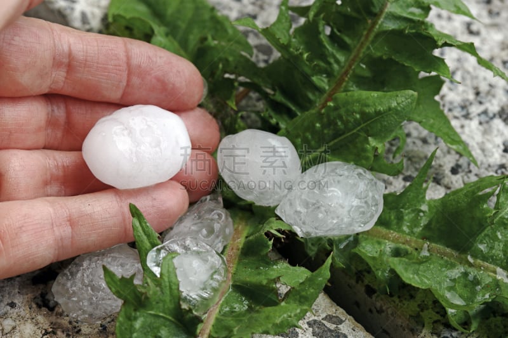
Q: What's the distance from my viewpoint to the serrated leaf at (352, 129) in inches? No need to be exact. Format: JSON
A: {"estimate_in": 9}
Q: Verify: width of the small ice piece at (137, 146) > 0.56 in? Format: JSON
A: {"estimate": true}
Q: distance from camera to the small ice piece at (137, 146) in inches? No need to be exact. Format: JSON
A: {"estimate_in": 9}
